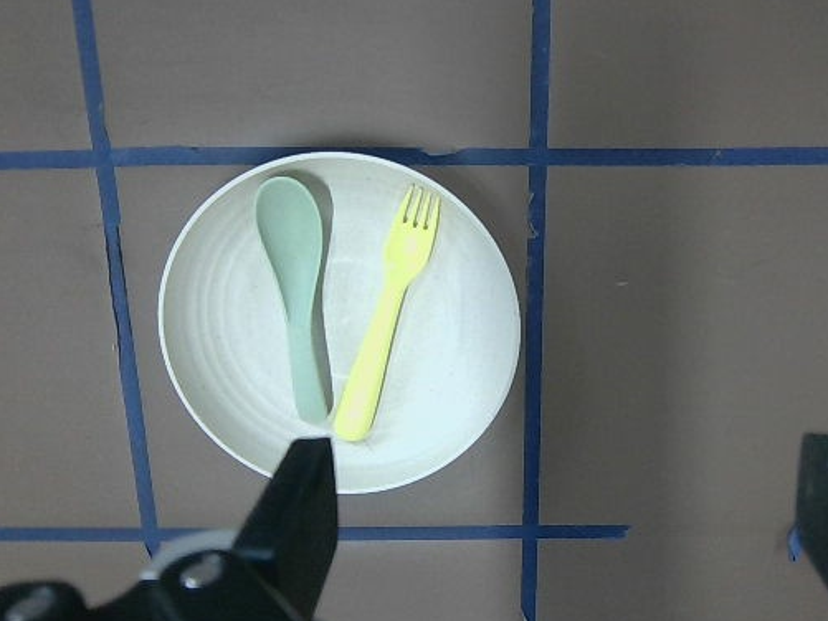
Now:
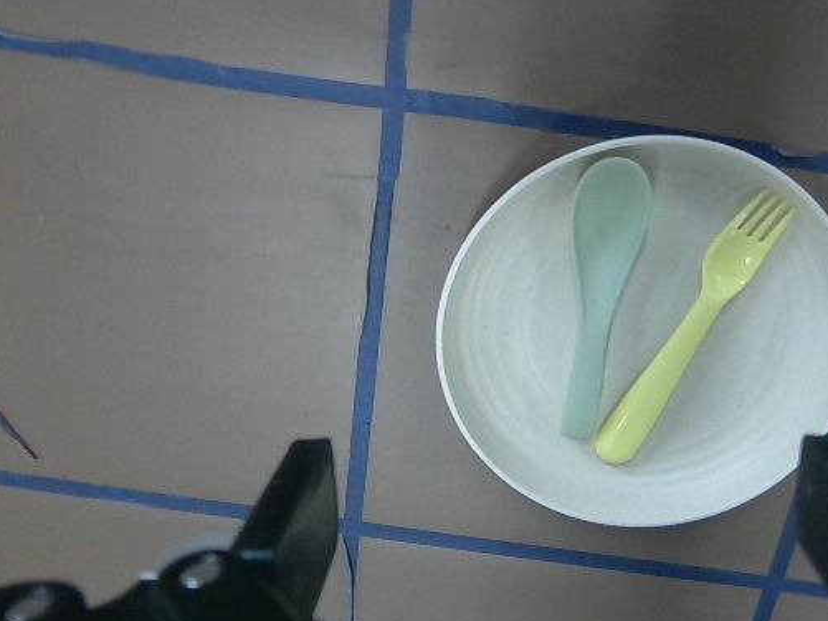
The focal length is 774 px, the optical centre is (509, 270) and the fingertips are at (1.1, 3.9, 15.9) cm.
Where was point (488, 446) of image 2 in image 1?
[235, 442]
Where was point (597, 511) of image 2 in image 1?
[348, 484]
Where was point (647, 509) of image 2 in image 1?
[384, 475]
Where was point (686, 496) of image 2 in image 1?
[418, 459]
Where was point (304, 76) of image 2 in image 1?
[25, 151]
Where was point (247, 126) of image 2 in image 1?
out of view
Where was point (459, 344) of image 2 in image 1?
[193, 355]
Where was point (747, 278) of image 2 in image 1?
[423, 262]
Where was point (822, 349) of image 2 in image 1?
[499, 314]
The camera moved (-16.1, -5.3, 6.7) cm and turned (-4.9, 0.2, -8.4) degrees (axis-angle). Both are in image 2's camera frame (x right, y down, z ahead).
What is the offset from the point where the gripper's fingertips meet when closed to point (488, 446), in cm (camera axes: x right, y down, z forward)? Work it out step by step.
Same point in image 1: (235, 442)
Lens distortion: small
With the camera's turn undone = (235, 442) rotated by (4.9, -0.2, 8.4) degrees = (218, 333)
Disparity in x = 218 − 488 = -270 px
Pixels from centre = 218 − 509 = -291 px
Depth = (focal length × move right − pixels from centre × move ahead) / disparity = (774 × (-16.1) − (-291) × 6.7) / (-270) = (-12461.4 − (-1949.7)) / (-270) = -10511.7 / (-270) = 38.9 cm
Right of the camera = (x − centre x) × depth / focal length = (488 − 509) × 38.9 / 774 = -1.1 cm
Down from the camera = (y − centre y) × depth / focal length = (446 − 270) × 38.9 / 774 = 8.8 cm
From the fingertips = (right, down, depth) − fingertips = (-1.1, 8.8, 38.9) − (1.1, 3.9, 15.9) = (-2.2, 4.9, 23.0) cm
Would closing now pinch that exact spot? no
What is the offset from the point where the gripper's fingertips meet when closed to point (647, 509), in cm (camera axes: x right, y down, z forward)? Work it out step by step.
Same point in image 1: (384, 475)
Lens distortion: small
With the camera's turn undone = (384, 475) rotated by (4.9, -0.2, 8.4) degrees = (360, 386)
Disparity in x = 360 − 647 = -287 px
Pixels from centre = 360 − 509 = -149 px
Depth = (focal length × move right − pixels from centre × move ahead) / disparity = (774 × (-16.1) − (-149) × 6.7) / (-287) = (-12461.4 − (-998.3)) / (-287) = -11463.1 / (-287) = 39.9 cm
Right of the camera = (x − centre x) × depth / focal length = (647 − 509) × 39.9 / 774 = 7.1 cm
Down from the camera = (y − centre y) × depth / focal length = (509 − 270) × 39.9 / 774 = 12.3 cm
From the fingertips = (right, down, depth) − fingertips = (7.1, 12.3, 39.9) − (1.1, 3.9, 15.9) = (6.0, 8.4, 24.0) cm
Would closing now pinch that exact spot? no
